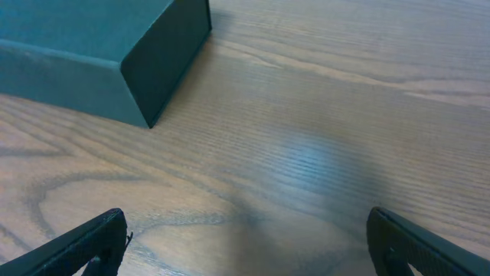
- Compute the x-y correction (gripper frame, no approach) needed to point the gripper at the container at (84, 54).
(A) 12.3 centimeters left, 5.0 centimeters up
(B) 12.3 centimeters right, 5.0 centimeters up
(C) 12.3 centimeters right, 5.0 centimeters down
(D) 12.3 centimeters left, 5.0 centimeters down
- A
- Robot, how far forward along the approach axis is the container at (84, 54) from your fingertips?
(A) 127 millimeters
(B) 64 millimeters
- A
